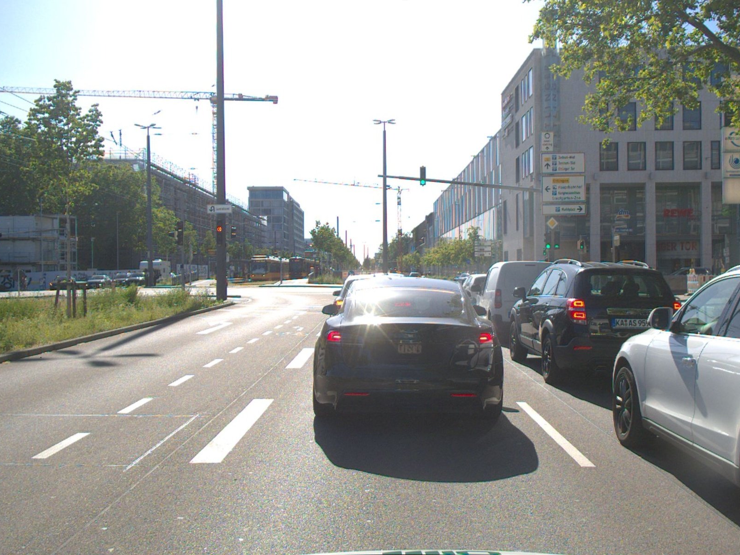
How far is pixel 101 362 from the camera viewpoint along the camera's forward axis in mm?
12355

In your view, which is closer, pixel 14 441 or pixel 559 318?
pixel 14 441

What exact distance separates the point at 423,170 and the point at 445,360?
91.7ft

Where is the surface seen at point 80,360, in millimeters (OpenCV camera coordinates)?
(-4870, 1331, 12809)

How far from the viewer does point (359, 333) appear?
23.5 feet

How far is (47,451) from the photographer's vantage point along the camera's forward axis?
6325mm

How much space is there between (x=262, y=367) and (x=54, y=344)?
4644 mm

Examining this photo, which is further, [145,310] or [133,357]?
[145,310]

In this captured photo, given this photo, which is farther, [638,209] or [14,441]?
[638,209]

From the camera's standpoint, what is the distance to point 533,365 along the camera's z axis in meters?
12.5

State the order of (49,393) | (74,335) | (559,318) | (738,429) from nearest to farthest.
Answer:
1. (738,429)
2. (49,393)
3. (559,318)
4. (74,335)

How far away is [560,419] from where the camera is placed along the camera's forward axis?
25.7 feet

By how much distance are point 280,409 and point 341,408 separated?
52.1 inches

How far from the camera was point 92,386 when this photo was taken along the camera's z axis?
32.7 feet

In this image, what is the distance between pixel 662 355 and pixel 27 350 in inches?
423

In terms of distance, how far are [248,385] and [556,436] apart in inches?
182

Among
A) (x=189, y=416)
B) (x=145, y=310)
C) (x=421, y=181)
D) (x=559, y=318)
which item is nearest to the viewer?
(x=189, y=416)

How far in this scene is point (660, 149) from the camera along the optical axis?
223 feet

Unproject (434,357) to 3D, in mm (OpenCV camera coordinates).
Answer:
(618, 727, 7091)

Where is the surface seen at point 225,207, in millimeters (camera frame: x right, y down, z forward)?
(-6614, -3059, 34625)

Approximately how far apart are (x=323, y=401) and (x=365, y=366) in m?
0.85

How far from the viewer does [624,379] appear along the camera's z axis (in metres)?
7.04

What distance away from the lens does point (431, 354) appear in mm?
7132
